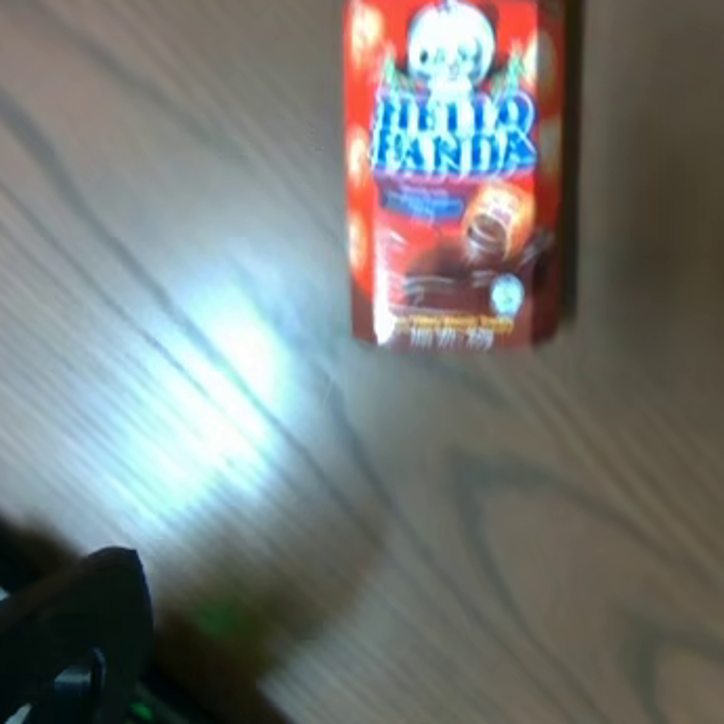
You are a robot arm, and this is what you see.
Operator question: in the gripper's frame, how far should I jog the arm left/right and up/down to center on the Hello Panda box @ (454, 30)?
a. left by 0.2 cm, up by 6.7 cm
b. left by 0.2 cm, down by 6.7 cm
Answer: a
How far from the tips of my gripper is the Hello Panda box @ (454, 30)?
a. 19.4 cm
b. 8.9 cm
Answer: a
